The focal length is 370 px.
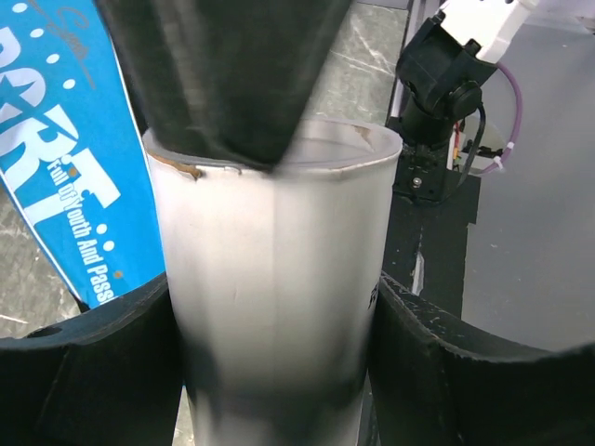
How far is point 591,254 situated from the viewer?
1.337ft

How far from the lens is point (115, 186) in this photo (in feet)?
1.41

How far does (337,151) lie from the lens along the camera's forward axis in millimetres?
113

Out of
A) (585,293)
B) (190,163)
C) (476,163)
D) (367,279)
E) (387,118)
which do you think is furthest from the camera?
(387,118)

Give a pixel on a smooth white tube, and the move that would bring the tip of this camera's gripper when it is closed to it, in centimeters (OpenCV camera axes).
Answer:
(279, 297), offset (0.2, -0.2, -6.9)

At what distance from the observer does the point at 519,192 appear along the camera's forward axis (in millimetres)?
440

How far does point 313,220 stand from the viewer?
73 millimetres

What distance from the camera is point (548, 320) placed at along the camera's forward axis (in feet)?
1.25

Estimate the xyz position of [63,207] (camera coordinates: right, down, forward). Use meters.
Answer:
(-0.273, -0.021, 0.424)

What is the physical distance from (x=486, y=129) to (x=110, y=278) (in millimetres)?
497

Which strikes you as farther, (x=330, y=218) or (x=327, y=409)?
(x=327, y=409)

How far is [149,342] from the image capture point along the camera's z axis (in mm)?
93

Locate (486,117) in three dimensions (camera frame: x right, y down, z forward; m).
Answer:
(0.257, -0.146, 0.488)

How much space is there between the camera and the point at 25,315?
0.39m

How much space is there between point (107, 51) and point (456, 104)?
0.47 m

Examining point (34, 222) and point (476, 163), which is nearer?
point (34, 222)

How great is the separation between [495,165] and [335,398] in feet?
1.46

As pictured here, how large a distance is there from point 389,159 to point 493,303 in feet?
1.24
